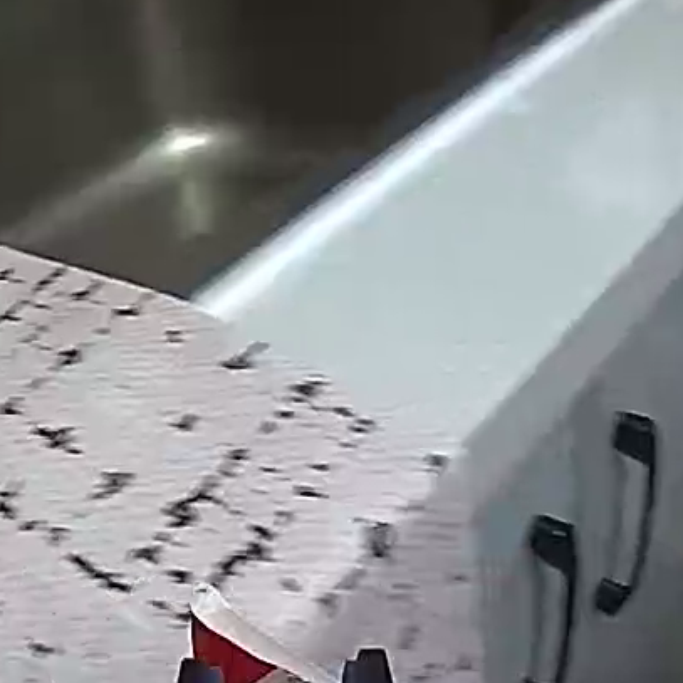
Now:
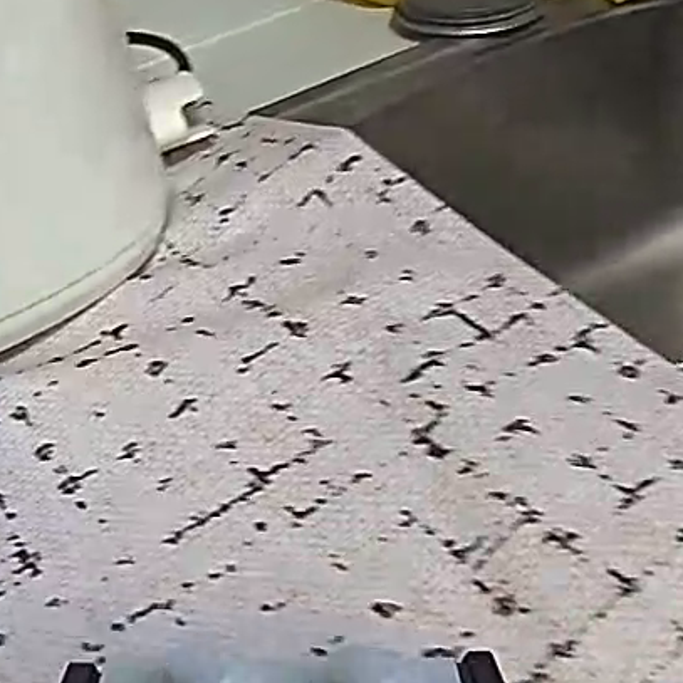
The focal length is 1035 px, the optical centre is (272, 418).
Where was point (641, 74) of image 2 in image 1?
[83, 17]
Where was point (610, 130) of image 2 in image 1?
[62, 72]
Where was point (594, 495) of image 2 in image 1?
out of view
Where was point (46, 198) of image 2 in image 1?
out of view
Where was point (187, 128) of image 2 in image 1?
out of view
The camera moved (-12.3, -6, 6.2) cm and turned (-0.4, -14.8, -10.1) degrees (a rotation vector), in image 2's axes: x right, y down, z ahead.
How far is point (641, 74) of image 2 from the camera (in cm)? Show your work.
Match in image 1: (83, 17)
Lens distortion: too large to triangulate
Depth by eye ≈ 53.4 cm
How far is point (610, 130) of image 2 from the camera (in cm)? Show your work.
Match in image 1: (62, 72)
Lens distortion: too large to triangulate
Depth by eye ≈ 54.3 cm
